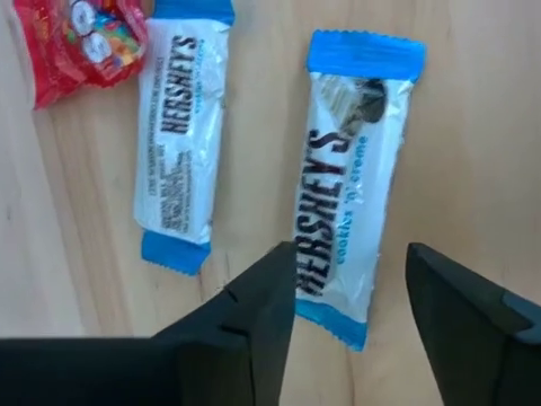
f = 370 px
hand lateral shift for the red packet (centimeters; count left as positive): 8.7
TCP advance needed to reach the red packet (centimeters): 3.2
